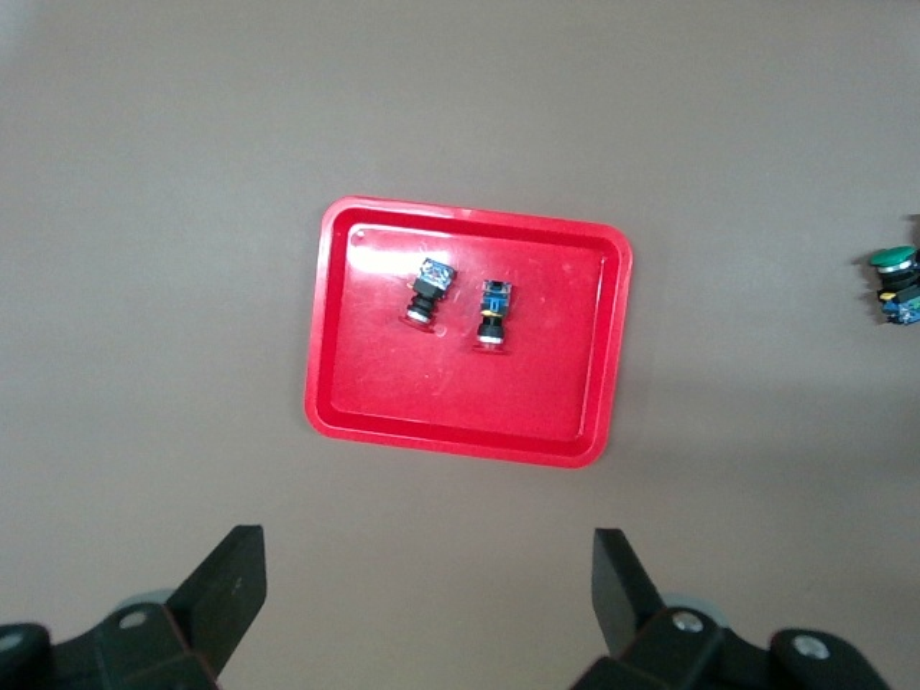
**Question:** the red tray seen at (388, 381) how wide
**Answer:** Roughly 33.1 cm.

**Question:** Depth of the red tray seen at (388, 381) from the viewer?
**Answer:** Roughly 63.5 cm.

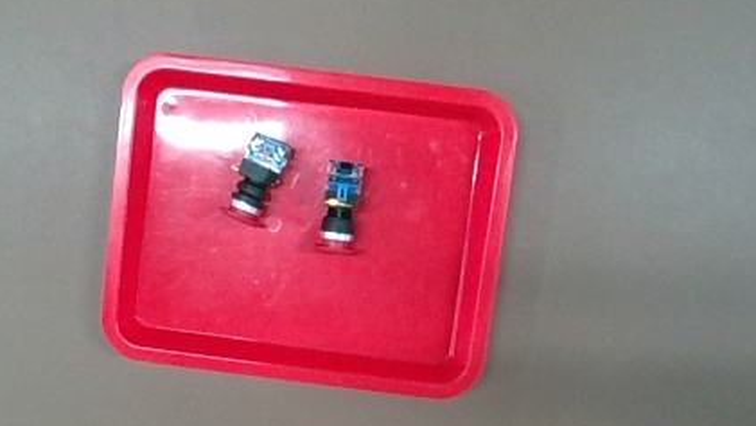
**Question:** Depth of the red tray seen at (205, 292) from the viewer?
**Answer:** Roughly 62.7 cm.

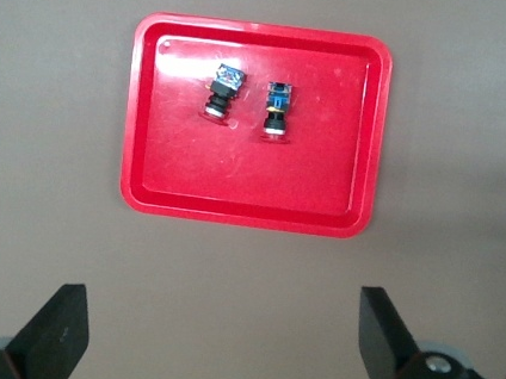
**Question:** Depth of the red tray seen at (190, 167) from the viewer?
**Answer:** Roughly 63.6 cm.

